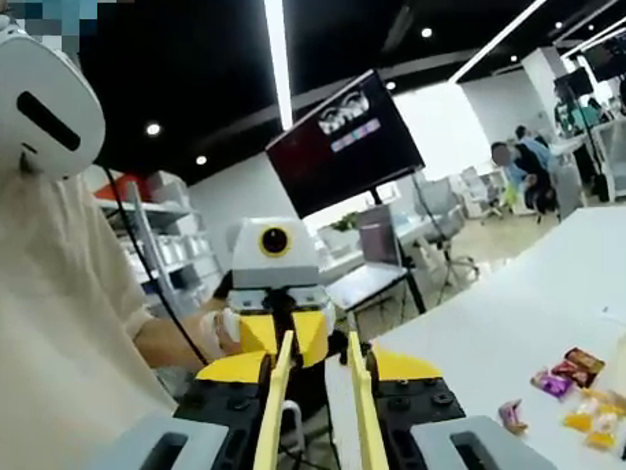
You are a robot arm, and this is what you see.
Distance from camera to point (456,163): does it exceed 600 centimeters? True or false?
False
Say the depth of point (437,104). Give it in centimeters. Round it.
479
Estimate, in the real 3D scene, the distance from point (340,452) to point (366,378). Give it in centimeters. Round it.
48
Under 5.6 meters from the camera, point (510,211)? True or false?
True
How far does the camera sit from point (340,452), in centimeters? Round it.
41
